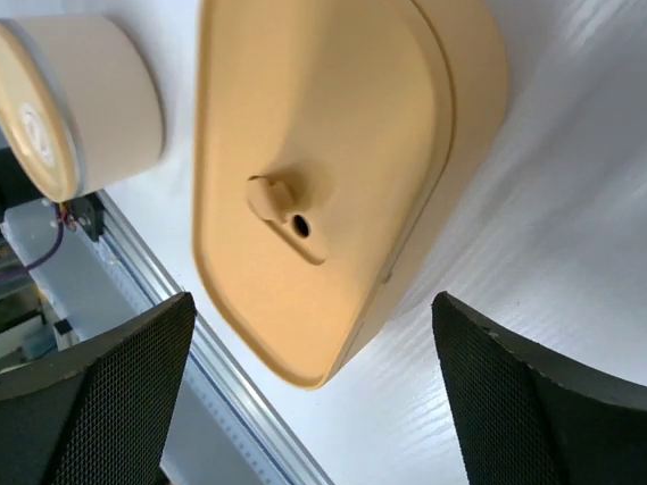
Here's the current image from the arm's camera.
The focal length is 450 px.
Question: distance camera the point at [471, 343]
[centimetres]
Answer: 11.1 cm

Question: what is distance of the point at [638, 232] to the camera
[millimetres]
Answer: 136 mm

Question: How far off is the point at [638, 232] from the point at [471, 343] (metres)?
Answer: 0.071 m

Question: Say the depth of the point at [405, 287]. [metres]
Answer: 0.197 m

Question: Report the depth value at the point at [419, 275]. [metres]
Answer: 0.205 m

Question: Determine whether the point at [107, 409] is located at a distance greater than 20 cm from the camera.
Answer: nope

